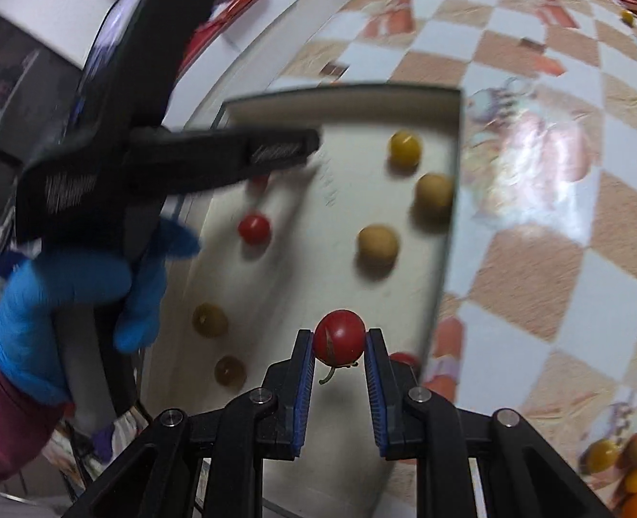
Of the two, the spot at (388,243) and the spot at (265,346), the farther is the spot at (265,346).
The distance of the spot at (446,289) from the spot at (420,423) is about 11.3 cm.
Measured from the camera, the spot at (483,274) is 15.6 cm away.
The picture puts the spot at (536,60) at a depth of 16.6 cm.
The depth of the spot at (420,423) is 6.6 cm.
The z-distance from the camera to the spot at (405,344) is 16.3 cm.
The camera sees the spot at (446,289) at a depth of 16.4 cm.
